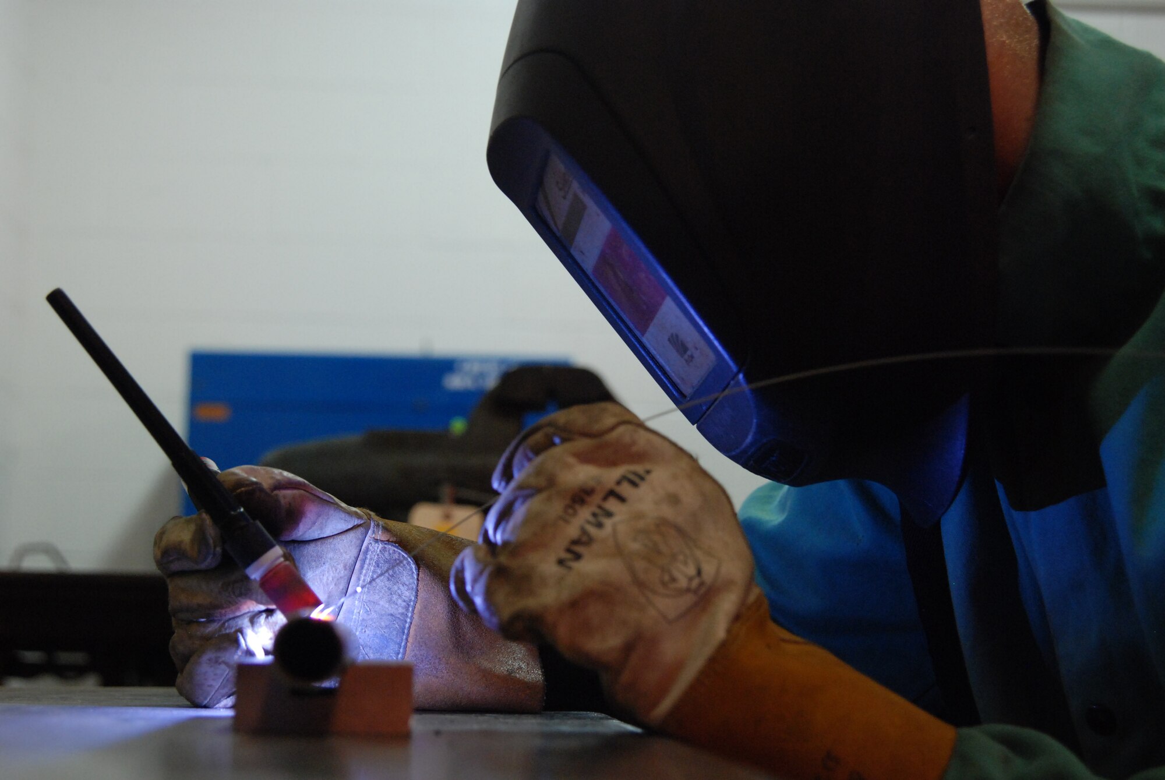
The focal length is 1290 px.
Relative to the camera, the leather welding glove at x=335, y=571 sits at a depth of 77 cm.
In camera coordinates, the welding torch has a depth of 66 cm.
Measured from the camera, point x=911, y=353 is 70 cm away.
